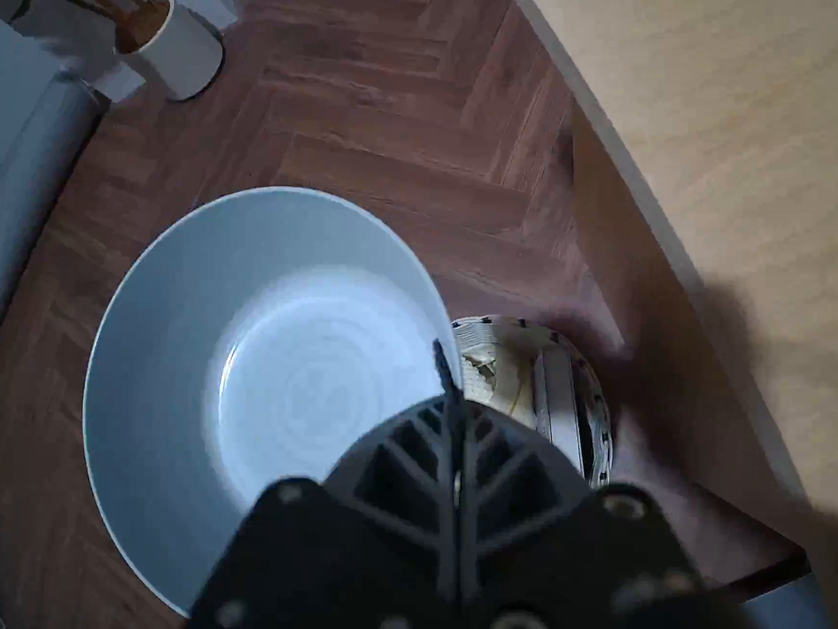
> how wide would u say the plant pot is
10.4 inches
> How far is the bowl from me, looking through this camera?
6.7 inches
